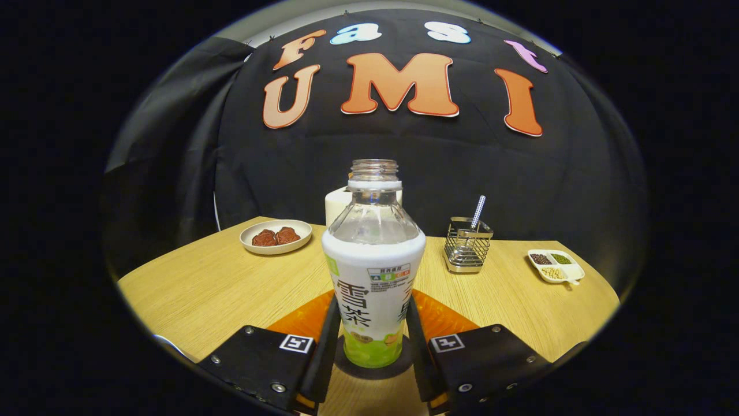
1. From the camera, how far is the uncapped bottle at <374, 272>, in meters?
0.084 m
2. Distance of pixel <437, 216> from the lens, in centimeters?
48.9 cm
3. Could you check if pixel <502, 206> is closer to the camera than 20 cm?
No
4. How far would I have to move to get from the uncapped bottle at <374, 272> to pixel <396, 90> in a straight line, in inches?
21.2 in
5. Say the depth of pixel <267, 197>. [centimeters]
64.6 cm
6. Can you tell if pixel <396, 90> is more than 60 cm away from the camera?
No
